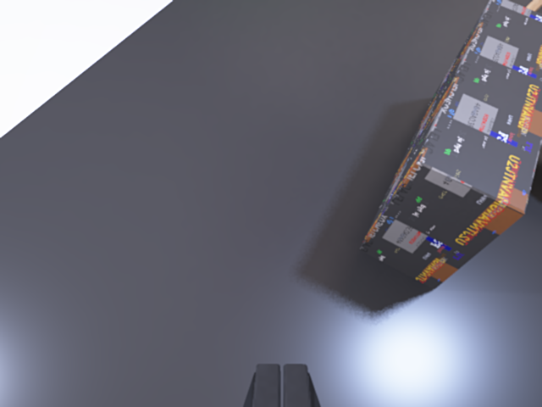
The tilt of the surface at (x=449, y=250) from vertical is 0 deg.
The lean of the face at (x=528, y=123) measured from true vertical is 90 deg.
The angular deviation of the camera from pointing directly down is 33 deg.
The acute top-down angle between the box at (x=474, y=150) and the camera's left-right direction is 61 deg.
